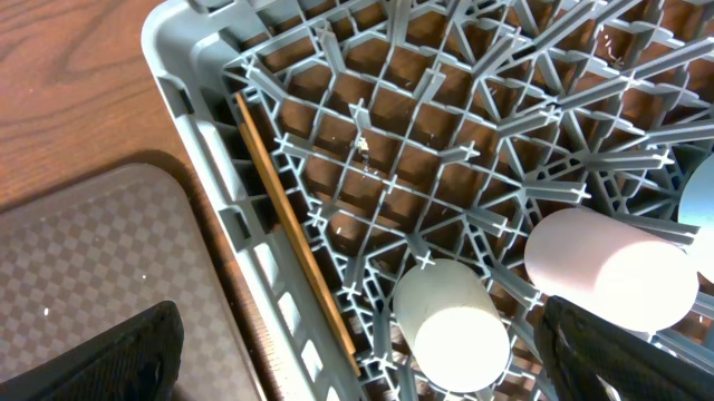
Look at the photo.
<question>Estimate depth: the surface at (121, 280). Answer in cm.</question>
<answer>Close to 34.4 cm.</answer>
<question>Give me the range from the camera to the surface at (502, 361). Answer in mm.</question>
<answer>I'd estimate 219 mm.</answer>
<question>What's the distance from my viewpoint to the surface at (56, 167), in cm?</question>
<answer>34.7 cm or so.</answer>
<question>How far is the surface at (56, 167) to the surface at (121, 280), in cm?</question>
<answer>About 12.6 cm apart.</answer>
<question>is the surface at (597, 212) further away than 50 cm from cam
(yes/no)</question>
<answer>no</answer>
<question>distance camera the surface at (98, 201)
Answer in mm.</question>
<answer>Somewhere near 341 mm.</answer>
